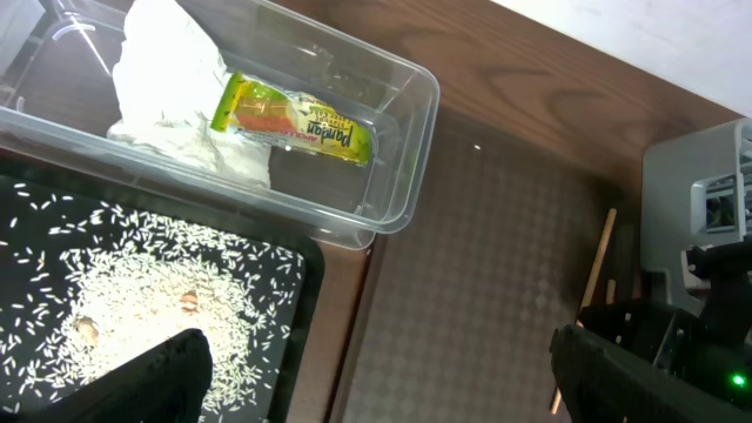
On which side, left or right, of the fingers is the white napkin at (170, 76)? left
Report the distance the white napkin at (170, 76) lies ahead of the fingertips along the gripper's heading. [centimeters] 24.4
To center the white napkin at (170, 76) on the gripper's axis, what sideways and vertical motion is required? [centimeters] left: 16.4, up: 3.7
